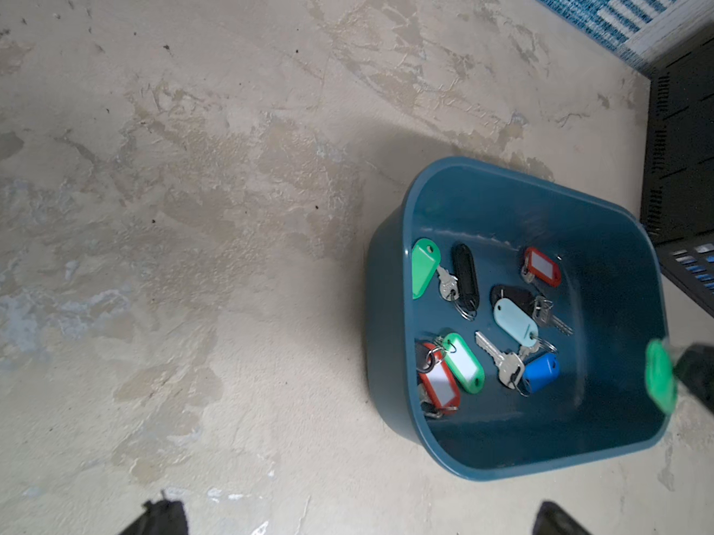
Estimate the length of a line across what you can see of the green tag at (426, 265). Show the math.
Real size ≈ 3.5 cm
Opposite edges: (426, 238), (426, 288)
Size in the image = 288 - 238 = 50 px
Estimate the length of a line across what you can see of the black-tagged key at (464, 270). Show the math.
Real size ≈ 5.4 cm
Opposite edges: (462, 243), (469, 318)
Size in the image = √((469 - 462)² + (318 - 243)²) = 75 px
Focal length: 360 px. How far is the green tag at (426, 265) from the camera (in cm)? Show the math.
Depth = focal length · real size / size in the image = 360 · 3.5 / 50 = 25.2 cm
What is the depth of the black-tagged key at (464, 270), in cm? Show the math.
Depth = focal length · real size / size in the image = 360 · 5.4 / 75 = 25.9 cm
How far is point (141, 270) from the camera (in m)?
0.185
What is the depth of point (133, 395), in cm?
17.7
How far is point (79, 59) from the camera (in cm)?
18.5
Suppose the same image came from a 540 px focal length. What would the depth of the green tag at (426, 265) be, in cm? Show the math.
Depth = focal length · real size / size in the image = 540 · 3.5 / 50 = 37.8 cm
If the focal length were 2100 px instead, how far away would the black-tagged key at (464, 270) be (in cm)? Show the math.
Depth = focal length · real size / size in the image = 2100 · 5.4 / 75 = 151.2 cm
